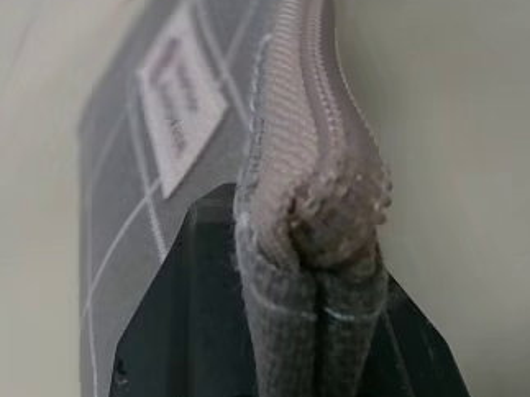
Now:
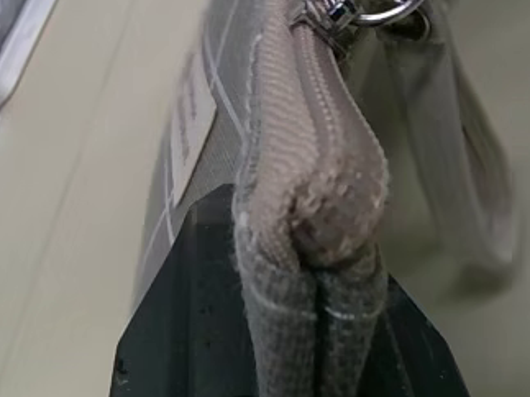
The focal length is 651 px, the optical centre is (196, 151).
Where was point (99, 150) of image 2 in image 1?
[6, 119]
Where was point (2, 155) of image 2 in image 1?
out of view
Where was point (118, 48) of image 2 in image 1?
[31, 26]
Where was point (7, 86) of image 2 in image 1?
out of view
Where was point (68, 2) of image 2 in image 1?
out of view
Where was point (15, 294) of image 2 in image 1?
out of view
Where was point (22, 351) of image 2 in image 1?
out of view
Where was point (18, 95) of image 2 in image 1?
out of view
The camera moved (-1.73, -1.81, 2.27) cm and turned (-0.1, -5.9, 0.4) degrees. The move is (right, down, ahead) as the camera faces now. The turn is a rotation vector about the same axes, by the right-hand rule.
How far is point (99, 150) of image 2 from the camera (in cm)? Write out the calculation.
Match in image 1: (6, 119)
Lens distortion: small
Corrected for the turn = (6, 119) rotated by (0.1, 5.9, -0.4) degrees = (77, 120)
Shift in y = 120 - 150 = -30 px
Pixels from centre = 120 - 151 = -31 px
Depth = (focal length * move down - pixels from centre * move ahead) / shift = (651 * (-1.81) - (-31) * 2.27) / (-30) = (-1178.31 - (-70.37)) / (-30) = -1107.94 / (-30) = 36.9 cm
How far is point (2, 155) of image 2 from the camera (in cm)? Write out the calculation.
Match in image 1: out of view, so can't triangulate
Estimated depth ≈ 55.7 cm
